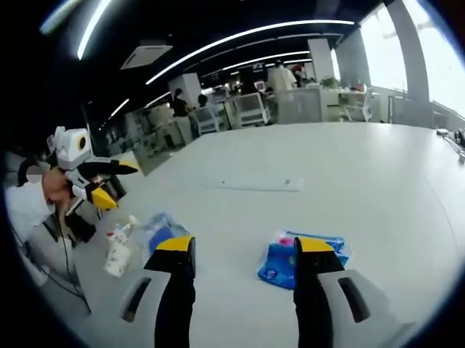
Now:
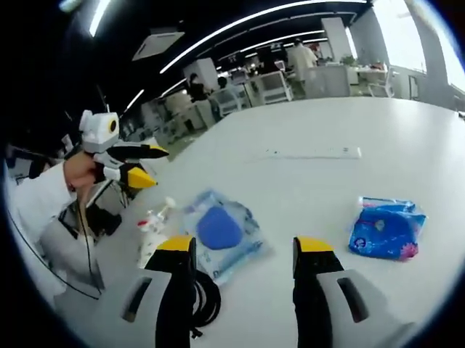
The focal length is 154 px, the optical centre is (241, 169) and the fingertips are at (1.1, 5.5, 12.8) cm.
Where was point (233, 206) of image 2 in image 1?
[178, 228]
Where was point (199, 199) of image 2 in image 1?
[154, 219]
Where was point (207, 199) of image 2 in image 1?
[160, 220]
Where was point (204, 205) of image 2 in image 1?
[157, 225]
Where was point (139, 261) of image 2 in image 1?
[105, 263]
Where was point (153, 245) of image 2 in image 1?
[118, 253]
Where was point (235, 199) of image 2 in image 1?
[180, 223]
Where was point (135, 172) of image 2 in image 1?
[98, 193]
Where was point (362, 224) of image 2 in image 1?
[275, 257]
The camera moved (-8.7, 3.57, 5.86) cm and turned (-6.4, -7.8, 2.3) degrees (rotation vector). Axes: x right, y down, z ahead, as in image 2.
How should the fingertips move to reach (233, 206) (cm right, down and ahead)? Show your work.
Match in image 1: (178, 228)
Lens distortion: too large to triangulate
Estimated depth ≈ 30.2 cm
Right of the camera ≈ -1.5 cm
Down from the camera ≈ 7.4 cm
From the fingertips = (right, down, depth) - fingertips = (-1.5, 7.4, 30.2) - (1.1, 5.5, 12.8) = (-2.6, 1.9, 17.4) cm
Between the fingers? no
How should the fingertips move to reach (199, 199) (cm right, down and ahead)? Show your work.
Match in image 1: (154, 219)
Lens distortion: too large to triangulate
Estimated depth ≈ 34.4 cm
Right of the camera ≈ -9.7 cm
Down from the camera ≈ 6.9 cm
From the fingertips = (right, down, depth) - fingertips = (-9.7, 6.9, 34.4) - (1.1, 5.5, 12.8) = (-10.8, 1.4, 21.6) cm
Between the fingers? no
